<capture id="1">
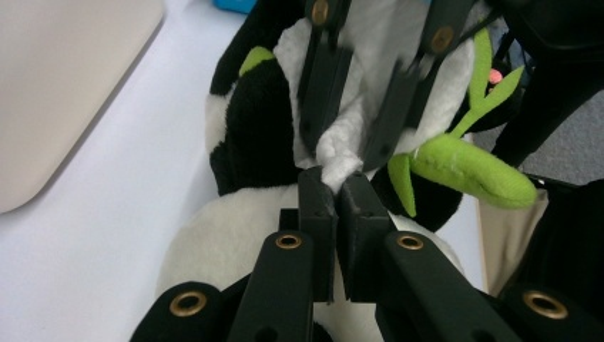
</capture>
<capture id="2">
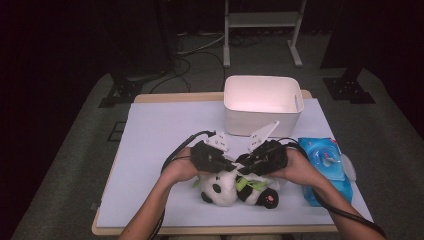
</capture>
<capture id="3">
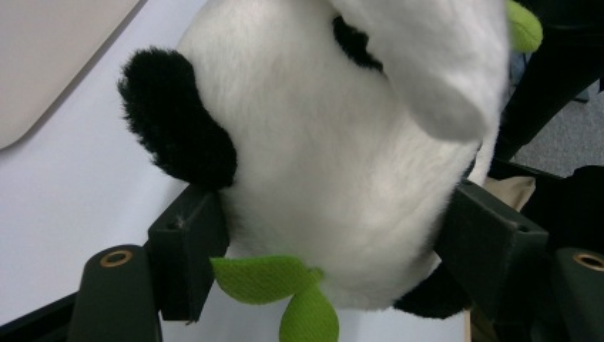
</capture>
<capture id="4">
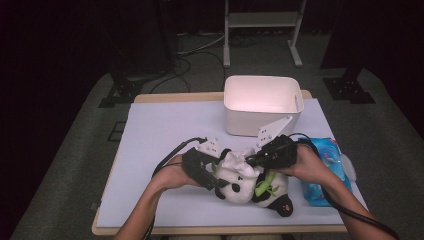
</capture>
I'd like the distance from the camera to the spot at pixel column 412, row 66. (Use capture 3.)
Approximately 3.1 in

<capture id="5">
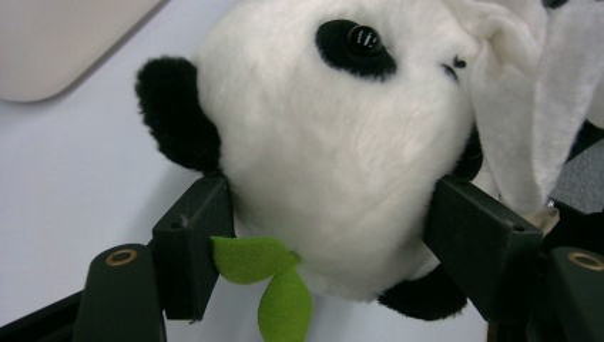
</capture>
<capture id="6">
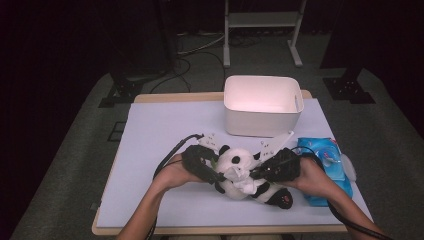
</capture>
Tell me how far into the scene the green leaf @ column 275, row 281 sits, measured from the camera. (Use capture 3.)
Approximately 3.3 in

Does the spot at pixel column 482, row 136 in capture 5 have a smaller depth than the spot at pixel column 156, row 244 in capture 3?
No

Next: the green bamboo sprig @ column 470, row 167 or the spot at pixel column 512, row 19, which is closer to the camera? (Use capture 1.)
The green bamboo sprig @ column 470, row 167

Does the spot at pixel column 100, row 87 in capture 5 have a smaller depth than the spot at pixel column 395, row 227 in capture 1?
No

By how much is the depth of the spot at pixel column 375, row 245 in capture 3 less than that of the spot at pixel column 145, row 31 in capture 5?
5.9 in

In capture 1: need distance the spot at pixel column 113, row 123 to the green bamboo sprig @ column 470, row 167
Approximately 10.3 in

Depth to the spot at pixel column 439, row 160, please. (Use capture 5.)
Approximately 3.3 in

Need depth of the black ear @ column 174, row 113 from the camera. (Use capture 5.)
Approximately 3.3 in

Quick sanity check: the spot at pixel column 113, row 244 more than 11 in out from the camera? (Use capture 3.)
No

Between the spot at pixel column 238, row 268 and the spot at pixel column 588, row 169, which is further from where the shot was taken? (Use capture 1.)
The spot at pixel column 588, row 169

